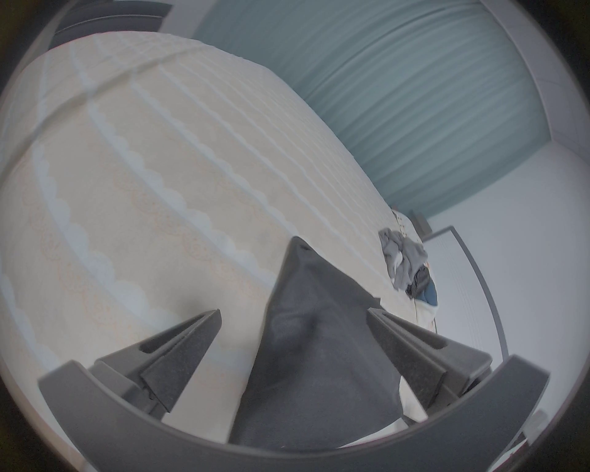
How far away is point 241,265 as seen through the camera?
13.7 centimetres

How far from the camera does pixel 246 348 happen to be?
0.106 metres

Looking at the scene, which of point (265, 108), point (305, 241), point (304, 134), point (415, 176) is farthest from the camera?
point (415, 176)

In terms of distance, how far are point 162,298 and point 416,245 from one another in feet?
2.074

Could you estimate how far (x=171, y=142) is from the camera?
0.129 m

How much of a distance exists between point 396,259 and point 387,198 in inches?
50.10

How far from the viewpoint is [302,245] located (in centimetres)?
19.2

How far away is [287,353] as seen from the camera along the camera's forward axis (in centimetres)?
10.9

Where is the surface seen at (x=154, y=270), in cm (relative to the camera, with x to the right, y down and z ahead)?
(-9.5, 2.3, 8.6)

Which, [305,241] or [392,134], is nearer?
[305,241]

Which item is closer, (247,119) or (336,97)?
(247,119)

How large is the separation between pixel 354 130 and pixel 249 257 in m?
1.482

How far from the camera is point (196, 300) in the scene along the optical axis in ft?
0.323

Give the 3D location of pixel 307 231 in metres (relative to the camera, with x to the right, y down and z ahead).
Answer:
(0.018, -0.007, 0.228)

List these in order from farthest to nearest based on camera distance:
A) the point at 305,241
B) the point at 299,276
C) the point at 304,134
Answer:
the point at 304,134 → the point at 305,241 → the point at 299,276

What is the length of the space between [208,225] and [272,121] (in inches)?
12.86

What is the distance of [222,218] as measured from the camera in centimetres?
14.3

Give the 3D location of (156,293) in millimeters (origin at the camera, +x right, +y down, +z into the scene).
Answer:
(-91, 37, 81)

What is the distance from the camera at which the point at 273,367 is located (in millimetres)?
101

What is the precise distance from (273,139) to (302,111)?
0.543 metres

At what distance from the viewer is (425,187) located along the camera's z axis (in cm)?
125.7

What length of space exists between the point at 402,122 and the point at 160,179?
1.614 m

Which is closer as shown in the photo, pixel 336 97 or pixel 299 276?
pixel 299 276
